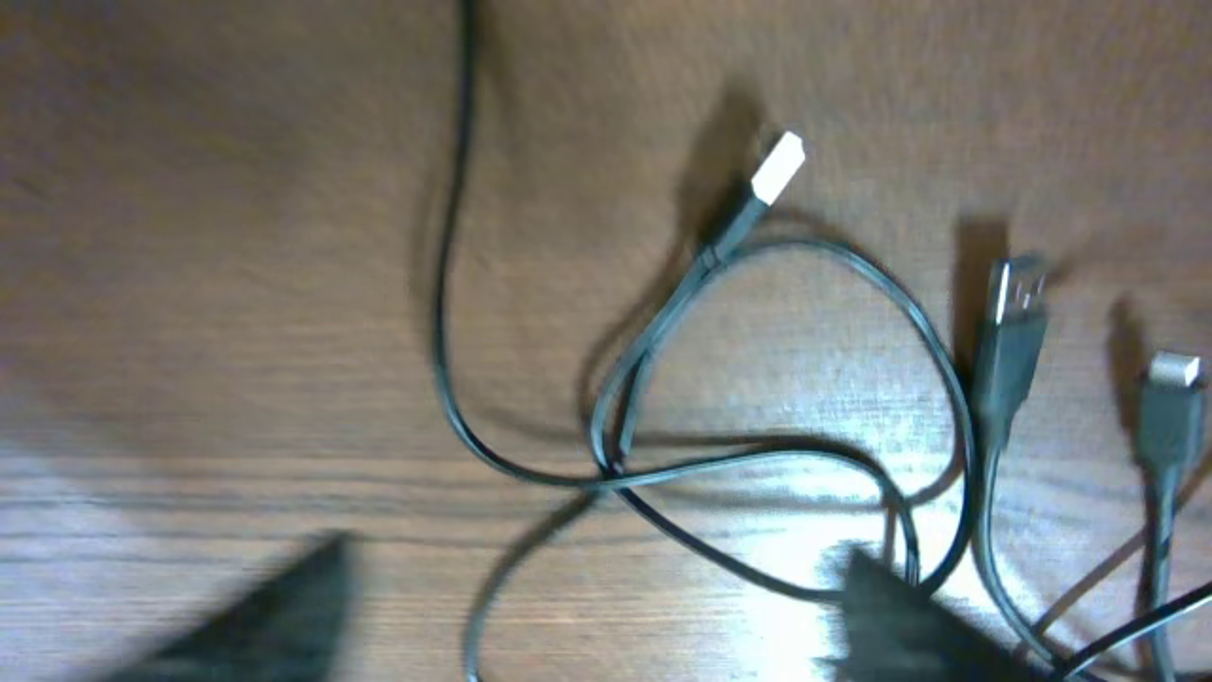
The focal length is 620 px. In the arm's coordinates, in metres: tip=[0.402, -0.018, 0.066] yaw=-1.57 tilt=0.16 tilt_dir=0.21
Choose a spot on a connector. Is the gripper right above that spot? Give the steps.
Connector: at (1015, 315)
Spot straight below the gripper: (610, 398)
Offset right in the picture: about 0.096 m
Offset up in the picture: about 0.026 m
Picture right, in the arm's axes = (cos(yaw), sin(yaw)) = (cos(-1.57), sin(-1.57)) = (0.001, -1.000)
Picture up, in the arm's axes = (-sin(yaw), cos(yaw)) = (1.000, 0.001)
Move = offset right * picture right + offset up * picture up = 0.096 * (0.001, -1.000) + 0.026 * (1.000, 0.001) = (0.026, -0.096) m
Target = tip + move = (0.402, -0.018) + (0.026, -0.096) = (0.428, -0.114) m
Distance to move = sqrt(0.026^2 + (-0.096)^2) = 0.099 m
Lined up (within 0.02 m)? 0.099 >= 0.02, so no
